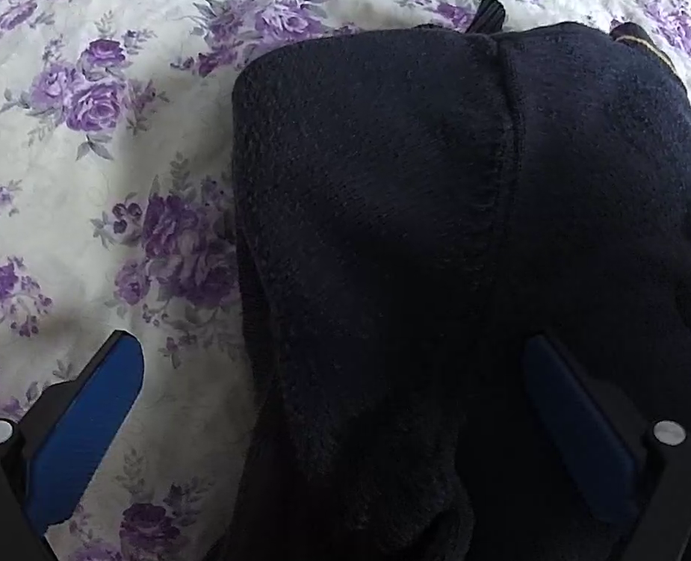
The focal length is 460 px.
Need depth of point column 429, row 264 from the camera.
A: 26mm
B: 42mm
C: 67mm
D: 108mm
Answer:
D
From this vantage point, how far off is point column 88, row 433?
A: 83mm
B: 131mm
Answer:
A
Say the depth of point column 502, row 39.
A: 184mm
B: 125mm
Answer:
B
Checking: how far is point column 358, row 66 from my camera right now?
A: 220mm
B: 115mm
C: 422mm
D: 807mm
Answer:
B
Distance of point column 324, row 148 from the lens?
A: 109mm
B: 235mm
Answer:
A
